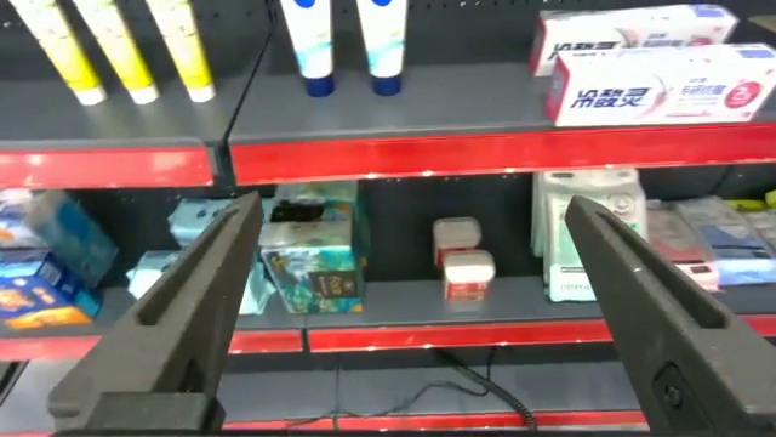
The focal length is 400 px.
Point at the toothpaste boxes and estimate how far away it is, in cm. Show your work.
Position in the image: (656, 84)
Endpoints: (659, 47), (662, 124)
Size in the image = √((662 - 659)² + (124 - 47)²) = 77 px
Physical size ≈ 7.1 cm
Distance = focal length × physical size / size in the image = 400 × 7.1 / 77 = 36.9 cm
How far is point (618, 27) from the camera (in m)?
0.413
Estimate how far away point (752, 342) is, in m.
0.077
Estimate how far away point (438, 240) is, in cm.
70.4
